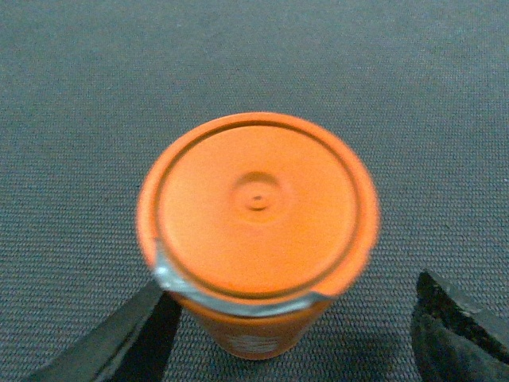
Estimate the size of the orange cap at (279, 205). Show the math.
Physical size ≈ 4.7 cm
Edges: (137, 215), (376, 199)
Size in the image = √((376 - 137)² + (215 - 199)²) = 240 px
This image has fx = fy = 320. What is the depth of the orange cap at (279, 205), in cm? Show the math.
Depth = focal length · physical size / size in the image = 320 · 4.7 / 240 = 6.3 cm
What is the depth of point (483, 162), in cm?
16.3
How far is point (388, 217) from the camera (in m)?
0.145
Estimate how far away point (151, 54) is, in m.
0.222
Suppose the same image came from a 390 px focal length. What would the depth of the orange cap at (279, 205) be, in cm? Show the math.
Depth = focal length · physical size / size in the image = 390 · 4.7 / 240 = 7.6 cm
